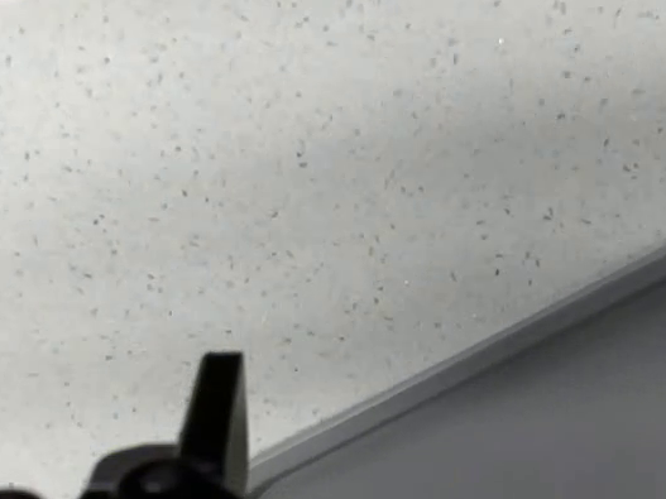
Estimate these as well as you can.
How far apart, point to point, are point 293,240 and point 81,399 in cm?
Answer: 11.9
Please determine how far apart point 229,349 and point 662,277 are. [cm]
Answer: 18.0
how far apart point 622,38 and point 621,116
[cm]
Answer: 2.9
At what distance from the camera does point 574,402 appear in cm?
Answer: 39.1
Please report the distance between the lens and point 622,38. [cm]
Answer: 34.8
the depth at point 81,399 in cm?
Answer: 39.8
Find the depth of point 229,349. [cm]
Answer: 38.9
